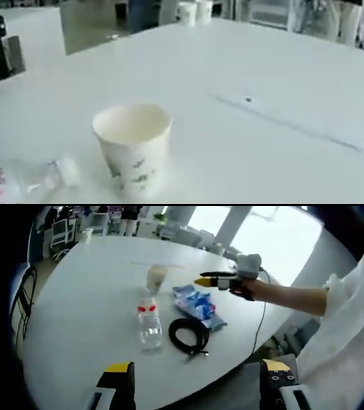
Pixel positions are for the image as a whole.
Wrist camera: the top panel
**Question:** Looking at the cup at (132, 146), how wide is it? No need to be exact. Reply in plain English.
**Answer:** Best guess: 0.06 metres.

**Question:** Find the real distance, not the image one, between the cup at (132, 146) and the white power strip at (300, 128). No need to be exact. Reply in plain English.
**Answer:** Straight line: 0.27 metres.

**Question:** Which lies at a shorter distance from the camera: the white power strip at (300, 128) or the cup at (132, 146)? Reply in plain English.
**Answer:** The cup is closer.

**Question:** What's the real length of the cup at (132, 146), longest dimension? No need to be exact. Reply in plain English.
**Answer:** 0.09 metres or so.

